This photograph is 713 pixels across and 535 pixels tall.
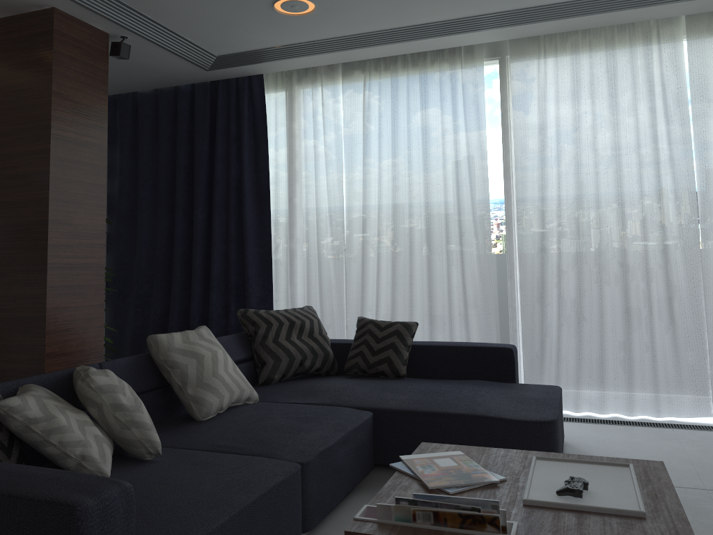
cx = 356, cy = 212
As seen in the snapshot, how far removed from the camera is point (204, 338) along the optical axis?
3.01 meters

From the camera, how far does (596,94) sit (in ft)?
13.6

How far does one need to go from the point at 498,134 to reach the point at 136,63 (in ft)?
9.05

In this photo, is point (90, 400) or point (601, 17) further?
point (601, 17)

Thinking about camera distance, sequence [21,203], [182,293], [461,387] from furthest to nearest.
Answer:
[182,293], [21,203], [461,387]

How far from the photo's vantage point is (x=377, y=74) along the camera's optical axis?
4.76 metres

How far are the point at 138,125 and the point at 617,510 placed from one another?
4882 mm

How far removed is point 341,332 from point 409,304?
0.58 m

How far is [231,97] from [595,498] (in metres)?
4.16

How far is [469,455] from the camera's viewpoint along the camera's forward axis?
2085mm

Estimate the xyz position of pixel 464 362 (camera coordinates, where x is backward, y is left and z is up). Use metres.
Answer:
(-3.70, -0.65, -0.90)

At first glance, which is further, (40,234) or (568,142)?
(568,142)

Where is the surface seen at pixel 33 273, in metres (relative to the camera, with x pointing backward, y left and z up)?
(-3.53, 1.85, -0.35)

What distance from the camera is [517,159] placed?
4274 millimetres

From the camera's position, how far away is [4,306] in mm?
3582

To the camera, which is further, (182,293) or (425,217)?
(182,293)

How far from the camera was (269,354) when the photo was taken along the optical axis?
11.8ft

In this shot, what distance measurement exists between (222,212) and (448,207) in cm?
185

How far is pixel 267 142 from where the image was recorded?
494cm

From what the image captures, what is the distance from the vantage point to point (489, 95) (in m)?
4.54

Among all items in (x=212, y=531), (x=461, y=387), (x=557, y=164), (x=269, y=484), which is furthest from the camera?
(x=557, y=164)

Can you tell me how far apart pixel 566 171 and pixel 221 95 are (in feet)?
9.14

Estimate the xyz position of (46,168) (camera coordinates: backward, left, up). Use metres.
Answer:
(-3.55, 1.79, 0.26)
